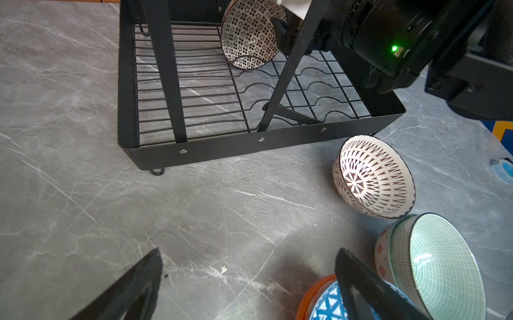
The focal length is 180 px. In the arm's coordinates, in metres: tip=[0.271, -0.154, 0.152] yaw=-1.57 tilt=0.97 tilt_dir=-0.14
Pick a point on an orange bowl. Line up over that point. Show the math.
Orange bowl: pixel (310, 293)
Spot straight below the gripper: (223, 260)
Offset right in the picture ≈ 0.083 m
Offset up in the picture ≈ -0.027 m
Picture right, in the arm's axes = (cos(yaw), sin(yaw)) = (cos(-1.57), sin(-1.57)) = (0.001, -1.000)
Picture up, in the arm's axes = (-sin(yaw), cos(yaw)) = (1.000, 0.001)
Move = offset right × picture right + offset up × picture up = 0.083 × (0.001, -1.000) + (-0.027) × (1.000, 0.001) = (-0.027, -0.083) m
Goal = tip + move = (0.271, -0.154) + (-0.027, -0.083) = (0.244, -0.237) m
Length of the move = √((-0.027)² + (-0.083)²) = 0.087 m
Already lined up (within 0.02 m)? 0.087 ≥ 0.02, so no
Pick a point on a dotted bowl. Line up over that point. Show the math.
Dotted bowl: pixel (381, 257)
Spot straight below the gripper: (223, 260)
Offset right in the picture ≈ 0.185 m
Offset up in the picture ≈ 0.002 m
Picture right, in the arm's axes = (cos(yaw), sin(yaw)) = (cos(-1.57), sin(-1.57)) = (0.001, -1.000)
Picture up, in the arm's axes = (-sin(yaw), cos(yaw)) = (1.000, 0.001)
Move = offset right × picture right + offset up × picture up = 0.185 × (0.001, -1.000) + 0.002 × (1.000, 0.001) = (0.002, -0.185) m
Goal = tip + move = (0.271, -0.154) + (0.002, -0.185) = (0.273, -0.339) m
Length of the move = √(0.002² + (-0.185)²) = 0.185 m
Already lined up (within 0.02 m)? 0.185 ≥ 0.02, so no
